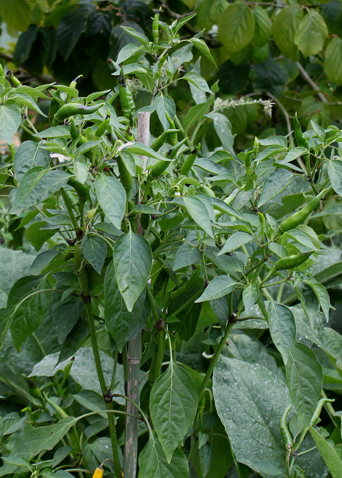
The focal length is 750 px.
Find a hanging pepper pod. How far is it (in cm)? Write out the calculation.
Position in the image: (124, 95)
Opposite edges: (122, 66), (128, 117)
Span in the image = √((128 − 122)² + (117 − 66)²) = 51 px
Actual span ≈ 5.2 cm
Distance from the camera = focal length × actual span / span in the image = 750 × 5.2 / 51 = 76.5 cm
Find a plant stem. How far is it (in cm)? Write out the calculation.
Position in the image: (216, 356)
Opposite edges: (198, 398), (233, 315)
Span in the image = √((233 − 198)² + (398 − 315)²) = 90 px
Actual span ≈ 9.5 cm
Distance from the camera = focal length × actual span / span in the image = 750 × 9.5 / 90 = 79.2 cm
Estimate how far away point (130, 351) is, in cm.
77.0
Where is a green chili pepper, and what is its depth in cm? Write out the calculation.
Position in the image: (74, 111)
Opposite edges: (54, 116), (105, 103)
Span in the image = √((105 − 54)² + (116 − 103)²) = 53 px
Actual span ≈ 4.6 cm
Distance from the camera = focal length × actual span / span in the image = 750 × 4.6 / 53 = 65.1 cm
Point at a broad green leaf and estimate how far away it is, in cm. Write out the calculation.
Position in the image: (251, 410)
Opposite edges: (235, 359), (271, 473)
Span in the image = √((271 − 235)² + (473 − 359)²) = 120 px
Actual span ≈ 14.5 cm
Distance from the camera = focal length × actual span / span in the image = 750 × 14.5 / 120 = 90.6 cm
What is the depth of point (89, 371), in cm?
96.3
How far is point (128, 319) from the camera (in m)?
0.695
